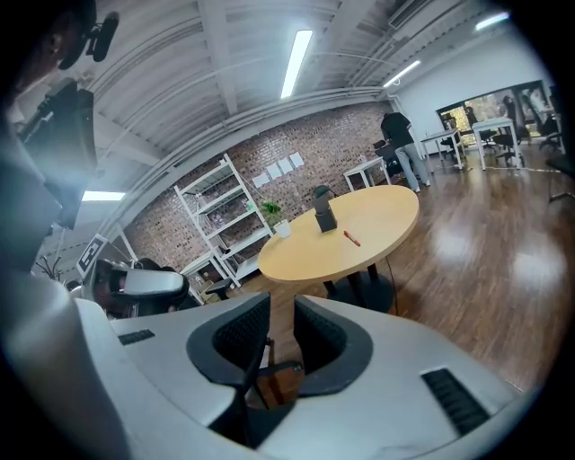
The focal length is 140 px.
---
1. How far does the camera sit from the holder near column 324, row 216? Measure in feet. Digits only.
2.0
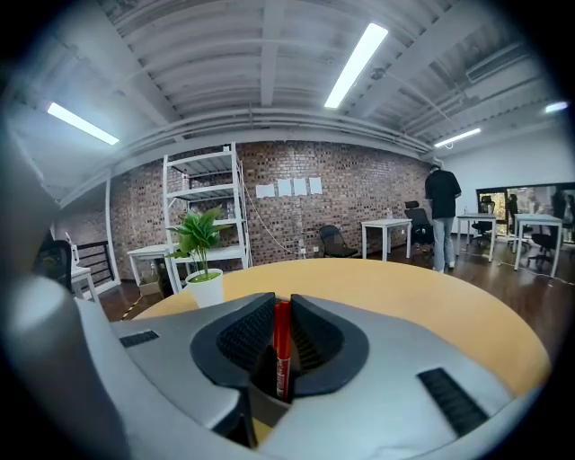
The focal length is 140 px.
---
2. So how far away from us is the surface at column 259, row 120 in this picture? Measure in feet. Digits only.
5.7
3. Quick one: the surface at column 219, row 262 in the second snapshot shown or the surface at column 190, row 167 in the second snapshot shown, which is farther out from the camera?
surface at column 219, row 262 in the second snapshot shown
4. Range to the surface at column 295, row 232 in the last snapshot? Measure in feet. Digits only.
7.0
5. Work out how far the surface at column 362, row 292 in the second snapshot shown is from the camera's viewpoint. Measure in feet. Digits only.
1.1
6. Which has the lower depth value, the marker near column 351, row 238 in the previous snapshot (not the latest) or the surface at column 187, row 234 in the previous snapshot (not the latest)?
marker near column 351, row 238 in the previous snapshot (not the latest)
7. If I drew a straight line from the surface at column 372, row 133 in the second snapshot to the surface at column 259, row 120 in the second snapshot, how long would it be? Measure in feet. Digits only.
6.9
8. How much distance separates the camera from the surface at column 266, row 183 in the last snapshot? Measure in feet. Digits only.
6.7
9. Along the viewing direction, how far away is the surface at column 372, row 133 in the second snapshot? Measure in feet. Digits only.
6.6
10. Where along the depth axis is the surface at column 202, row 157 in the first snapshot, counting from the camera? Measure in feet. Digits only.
7.1
